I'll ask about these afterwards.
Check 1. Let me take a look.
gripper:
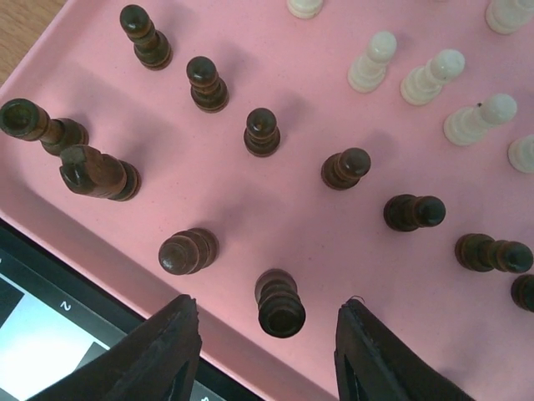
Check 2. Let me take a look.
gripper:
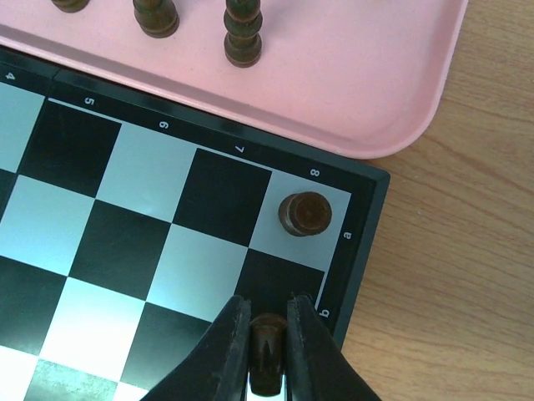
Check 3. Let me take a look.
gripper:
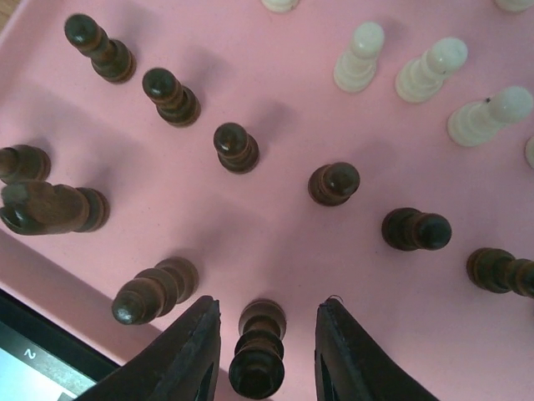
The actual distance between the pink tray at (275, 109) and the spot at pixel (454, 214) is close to 0.079 metres.
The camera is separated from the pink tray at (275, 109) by 0.127 metres.
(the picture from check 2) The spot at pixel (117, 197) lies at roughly 0.128 metres from the camera.
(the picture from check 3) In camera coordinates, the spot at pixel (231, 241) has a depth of 0.124 metres.
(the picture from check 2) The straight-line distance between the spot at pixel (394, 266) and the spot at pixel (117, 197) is 0.122 metres.
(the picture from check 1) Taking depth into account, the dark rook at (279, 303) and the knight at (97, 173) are 0.073 metres apart.
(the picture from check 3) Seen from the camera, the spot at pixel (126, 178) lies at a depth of 0.126 metres.
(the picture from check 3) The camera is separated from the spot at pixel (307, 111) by 0.126 metres.
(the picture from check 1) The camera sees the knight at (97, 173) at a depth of 0.108 metres.
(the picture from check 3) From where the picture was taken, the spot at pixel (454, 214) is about 0.123 metres away.
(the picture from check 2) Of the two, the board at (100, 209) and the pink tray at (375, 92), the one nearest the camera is the board.
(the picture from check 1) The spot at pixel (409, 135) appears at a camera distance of 0.143 metres.
